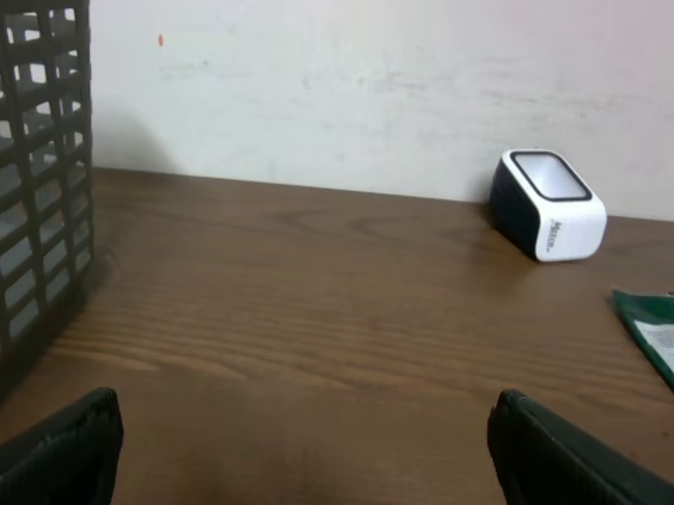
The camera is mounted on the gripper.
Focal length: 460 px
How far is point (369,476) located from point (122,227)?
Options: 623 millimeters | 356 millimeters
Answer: 356 millimeters
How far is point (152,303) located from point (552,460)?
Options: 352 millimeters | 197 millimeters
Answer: 352 millimeters
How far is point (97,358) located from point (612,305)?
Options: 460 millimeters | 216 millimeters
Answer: 460 millimeters
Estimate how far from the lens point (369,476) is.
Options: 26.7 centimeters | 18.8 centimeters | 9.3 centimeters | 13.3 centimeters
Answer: 26.7 centimeters
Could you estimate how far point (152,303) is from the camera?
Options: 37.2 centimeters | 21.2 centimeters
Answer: 37.2 centimeters
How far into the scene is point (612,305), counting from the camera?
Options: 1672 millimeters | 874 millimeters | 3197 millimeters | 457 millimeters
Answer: 457 millimeters
